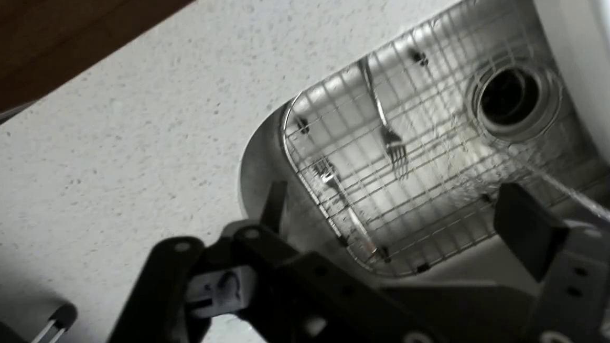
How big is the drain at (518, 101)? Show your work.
Actual span ≈ 14.0 cm
Opposite edges: (472, 86), (556, 114)
Apparent span = √((556 - 472)² + (114 - 86)²) = 89 px
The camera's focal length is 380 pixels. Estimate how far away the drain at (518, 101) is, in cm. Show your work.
Distance = focal length · actual span / apparent span = 380 · 14.0 / 89 = 59.8 cm
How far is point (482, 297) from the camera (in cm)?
9.2
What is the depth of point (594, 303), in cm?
8.2
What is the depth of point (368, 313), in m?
0.076
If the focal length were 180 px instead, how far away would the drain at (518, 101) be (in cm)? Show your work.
Distance = focal length · actual span / apparent span = 180 · 14.0 / 89 = 28.3 cm
